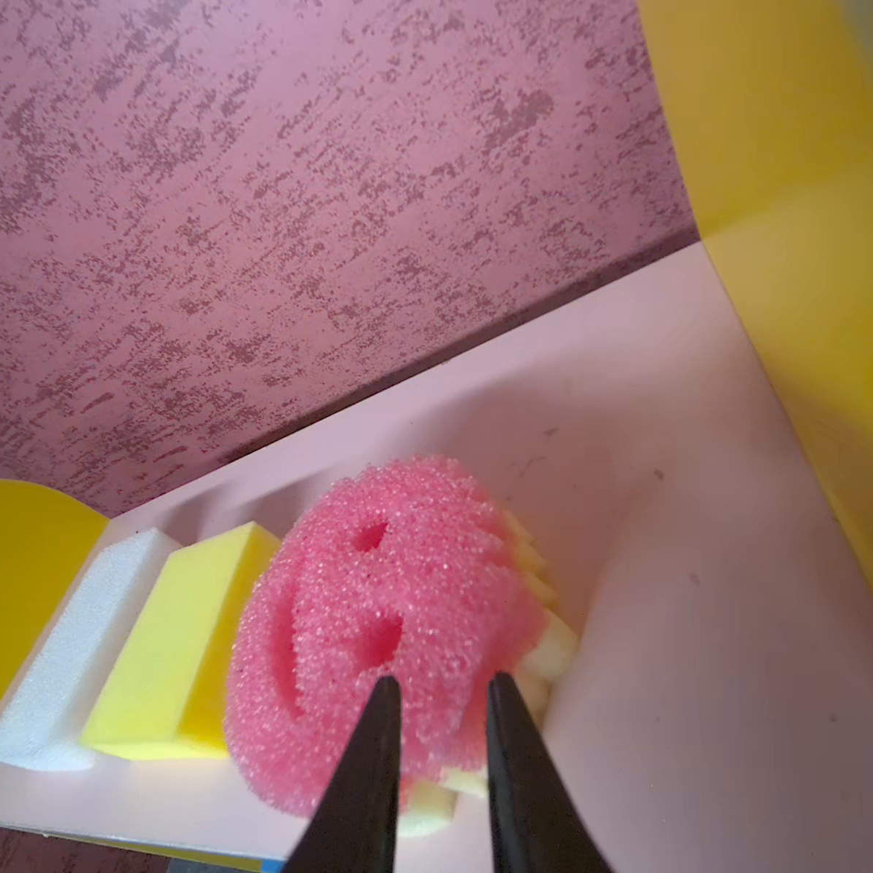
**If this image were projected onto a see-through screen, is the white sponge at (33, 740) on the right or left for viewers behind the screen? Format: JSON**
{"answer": "right"}

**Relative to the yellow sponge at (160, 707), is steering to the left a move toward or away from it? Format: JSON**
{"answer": "toward"}

